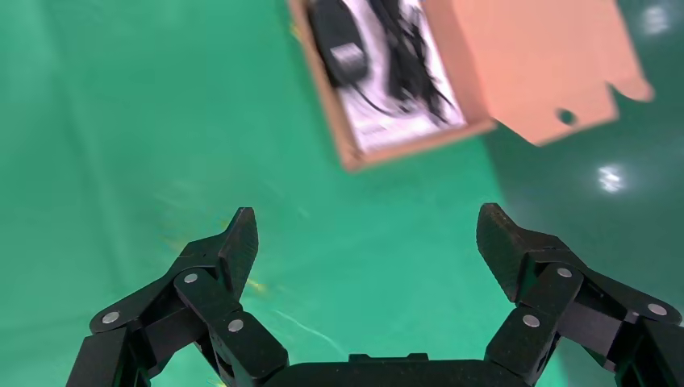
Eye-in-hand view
what depth is the spot at (211, 317) at
Answer:
3.3 inches
Along the viewing direction, how far away is the spot at (598, 260)?
Answer:
19.2 inches
Compute the depth of the spot at (568, 150) in camera coordinates.
Answer:
19.7 inches
Which is further off, the spot at (130, 193) or the spot at (343, 41)?
Answer:
The spot at (343, 41)
Next, the distance between the spot at (56, 45) and the spot at (130, 193).
Answer:
6.4 inches
